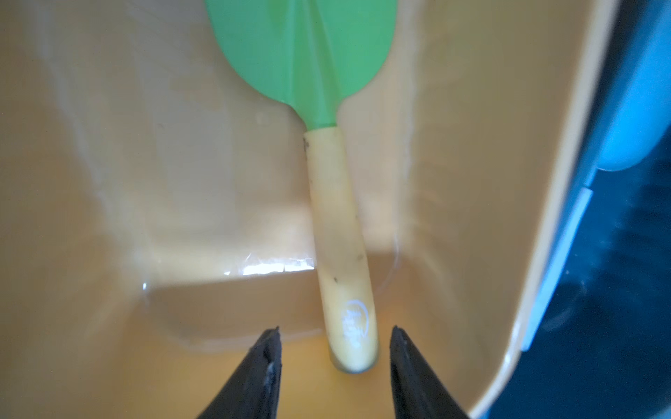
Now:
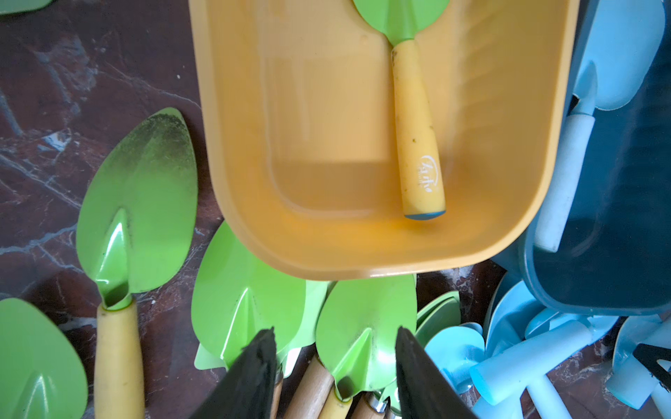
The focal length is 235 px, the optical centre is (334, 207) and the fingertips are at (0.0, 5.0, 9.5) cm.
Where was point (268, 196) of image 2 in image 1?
[146, 341]
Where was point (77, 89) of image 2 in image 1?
out of view
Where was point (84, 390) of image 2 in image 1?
out of view
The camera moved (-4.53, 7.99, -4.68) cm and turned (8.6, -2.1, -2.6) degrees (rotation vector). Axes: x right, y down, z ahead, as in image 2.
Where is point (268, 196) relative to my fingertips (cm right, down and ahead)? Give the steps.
In image 1: (146, 341)
Lens distortion: small
Corrected for the turn = (146, 341) rotated by (-8.6, 2.1, 2.6) degrees = (135, 378)
Shift in y = 378 - 196 = 182 px
Pixels from centre = 378 - 207 = 171 px
Depth = (focal length * move down - pixels from centre * move ahead) / shift = (235 * 7.99 - 171 * (-4.68)) / 182 = (1877.65 - (-800.28)) / 182 = 2677.93 / 182 = 14.7 cm
Right of the camera = (x - centre x) * depth / focal length = (268 - 334) * 14.7 / 235 = -4.1 cm
Down from the camera = (y - centre y) * depth / focal length = (196 - 207) * 14.7 / 235 = -0.7 cm
Offset = (right, down, depth) - fingertips = (-4.1, -0.7, 14.7) - (0.0, 5.0, 9.5) = (-4.1, -5.7, 5.2) cm
Between the fingers? no
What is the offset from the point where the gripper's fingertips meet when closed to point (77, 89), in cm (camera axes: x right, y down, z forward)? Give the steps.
In image 1: out of view, so can't triangulate
Depth by eye: about 13.6 cm
Right of the camera: about -14.9 cm
Down from the camera: about -6.4 cm
Offset = (right, down, depth) - fingertips = (-14.9, -6.4, 13.6) - (0.0, 5.0, 9.5) = (-14.9, -11.4, 4.1) cm
Between the fingers? no
